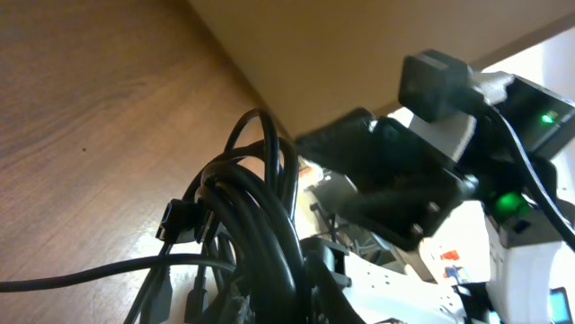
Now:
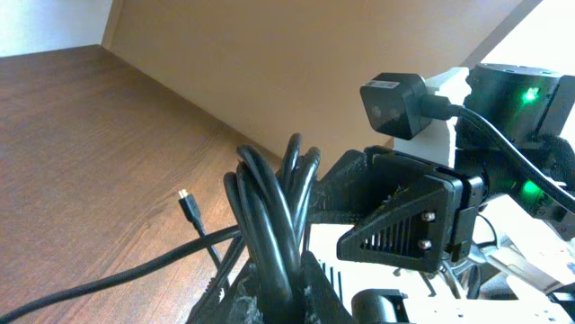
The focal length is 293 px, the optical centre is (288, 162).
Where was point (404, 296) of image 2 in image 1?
[346, 253]
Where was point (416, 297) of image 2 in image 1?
[354, 257]
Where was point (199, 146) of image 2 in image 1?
[181, 46]
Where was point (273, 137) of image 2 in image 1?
[258, 69]
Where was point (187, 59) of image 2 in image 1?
out of view
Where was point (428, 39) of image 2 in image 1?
[442, 32]
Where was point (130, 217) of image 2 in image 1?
[89, 89]
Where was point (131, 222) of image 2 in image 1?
[89, 95]
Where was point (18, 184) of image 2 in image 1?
out of view
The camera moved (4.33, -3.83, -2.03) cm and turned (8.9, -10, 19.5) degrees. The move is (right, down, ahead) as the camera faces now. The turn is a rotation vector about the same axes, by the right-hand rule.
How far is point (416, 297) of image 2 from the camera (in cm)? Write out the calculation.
Same point in image 1: (354, 257)
Lens distortion: small
Without the rotation = (354, 257) rotated by (-8.9, 10, -19.5) degrees = (457, 277)
Disparity in x = 457 - 416 = 41 px
Pixels from centre = 457 - 288 = 169 px
Depth = (focal length · move right - pixels from centre · move ahead) / disparity = (293 · 4.33 - 169 · (-2.03)) / 41 = (1268.69 - (-343.07)) / 41 = 1611.76 / 41 = 39.3 cm
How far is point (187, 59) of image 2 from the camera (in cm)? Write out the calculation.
Same point in image 1: out of view, so can't triangulate
Estimated depth ≈ 81.6 cm
